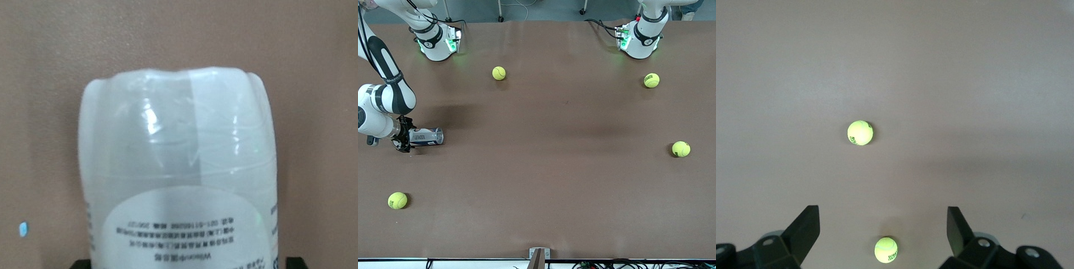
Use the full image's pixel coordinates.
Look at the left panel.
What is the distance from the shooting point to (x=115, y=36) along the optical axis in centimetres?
16.3

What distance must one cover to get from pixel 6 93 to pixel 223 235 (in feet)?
0.406

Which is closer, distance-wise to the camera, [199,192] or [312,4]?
[199,192]

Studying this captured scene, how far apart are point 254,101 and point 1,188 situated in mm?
130

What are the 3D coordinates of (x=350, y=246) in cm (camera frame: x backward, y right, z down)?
(-17.7, 9.8, 6.4)

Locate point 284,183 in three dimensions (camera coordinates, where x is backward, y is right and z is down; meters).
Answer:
(-0.172, 0.057, 0.026)

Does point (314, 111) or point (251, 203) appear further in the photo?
point (314, 111)

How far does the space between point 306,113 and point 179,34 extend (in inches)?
3.05

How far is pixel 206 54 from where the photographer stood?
0.542 ft

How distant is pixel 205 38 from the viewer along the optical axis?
0.164 meters

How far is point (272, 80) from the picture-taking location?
168 mm

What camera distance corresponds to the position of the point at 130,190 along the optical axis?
4.12 inches

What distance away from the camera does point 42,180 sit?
167 millimetres

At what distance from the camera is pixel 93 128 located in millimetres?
113

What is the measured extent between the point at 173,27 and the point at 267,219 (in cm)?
10.3

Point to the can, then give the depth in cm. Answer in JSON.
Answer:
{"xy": [179, 194], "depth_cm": 10.1}

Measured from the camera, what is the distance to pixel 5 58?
16.2 cm

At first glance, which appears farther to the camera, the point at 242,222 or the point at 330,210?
the point at 330,210
